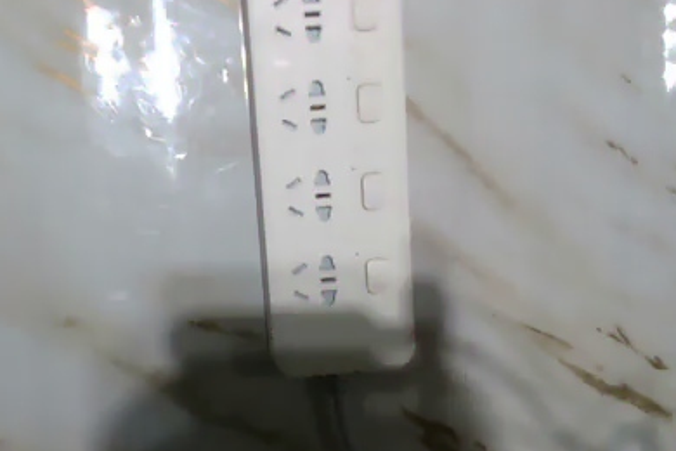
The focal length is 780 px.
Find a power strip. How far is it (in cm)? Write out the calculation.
Pixel: (325, 39)
Endpoints: (258, 186), (405, 179)
Span in pixels = √((405 - 258)² + (186 - 179)²) = 147 px
Physical span ≈ 7.4 cm
Distance = focal length × physical span / span in pixels = 780 × 7.4 / 147 = 39.3 cm
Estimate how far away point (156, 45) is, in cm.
40.0
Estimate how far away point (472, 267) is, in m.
0.428
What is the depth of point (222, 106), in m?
0.407
